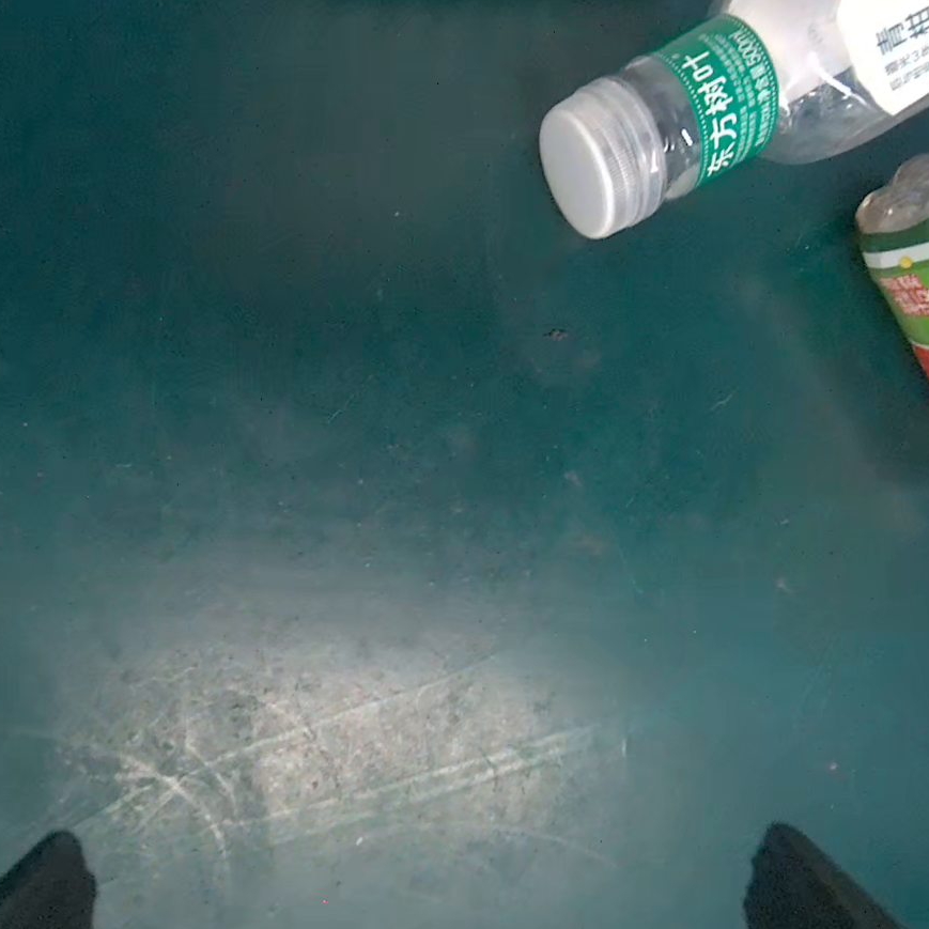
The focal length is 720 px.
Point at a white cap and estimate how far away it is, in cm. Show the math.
Location: (598, 136)
Edge pixels: (547, 180), (660, 133)
Apparent size = sqrt((660 - 547)^2 + (180 - 133)^2) = 122 px
Physical size: about 3.5 cm
Distance = focal length * physical size / apparent size = 720 * 3.5 / 122 = 20.7 cm
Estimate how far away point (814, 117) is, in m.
0.210
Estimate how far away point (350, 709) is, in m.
0.234
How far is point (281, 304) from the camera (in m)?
0.217
